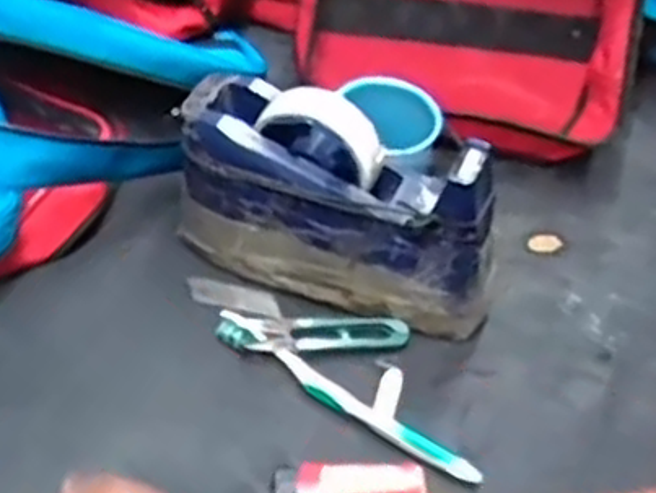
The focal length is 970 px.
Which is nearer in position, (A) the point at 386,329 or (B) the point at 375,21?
(A) the point at 386,329

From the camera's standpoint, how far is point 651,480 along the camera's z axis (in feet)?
1.931

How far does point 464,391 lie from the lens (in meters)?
0.612

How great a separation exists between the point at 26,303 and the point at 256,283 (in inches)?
5.85

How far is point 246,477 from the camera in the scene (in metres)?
0.537

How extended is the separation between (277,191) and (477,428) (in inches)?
7.27

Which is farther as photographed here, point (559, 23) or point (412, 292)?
point (559, 23)

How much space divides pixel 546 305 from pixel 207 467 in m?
0.252

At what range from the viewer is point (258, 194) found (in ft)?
1.984

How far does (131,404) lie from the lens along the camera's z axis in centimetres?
55.9

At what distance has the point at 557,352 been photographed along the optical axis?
630mm

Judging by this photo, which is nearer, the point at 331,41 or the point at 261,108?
the point at 261,108

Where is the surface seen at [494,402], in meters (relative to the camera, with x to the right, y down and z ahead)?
(0.099, 0.093, 0.610)

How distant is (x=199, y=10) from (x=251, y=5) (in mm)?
116

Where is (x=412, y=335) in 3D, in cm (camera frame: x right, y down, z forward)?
(5.2, 5.5, 62.3)

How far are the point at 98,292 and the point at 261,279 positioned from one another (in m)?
0.106

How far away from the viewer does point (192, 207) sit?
0.645 metres

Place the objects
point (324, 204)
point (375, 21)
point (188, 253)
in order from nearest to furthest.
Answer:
point (324, 204) < point (188, 253) < point (375, 21)

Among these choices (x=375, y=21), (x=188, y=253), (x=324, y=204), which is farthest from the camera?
(x=375, y=21)

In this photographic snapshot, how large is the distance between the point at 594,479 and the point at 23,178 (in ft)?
1.252

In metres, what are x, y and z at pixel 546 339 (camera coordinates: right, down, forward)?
(0.136, 0.057, 0.635)

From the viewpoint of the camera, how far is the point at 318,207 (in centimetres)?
59.5

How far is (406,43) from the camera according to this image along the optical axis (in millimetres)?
745
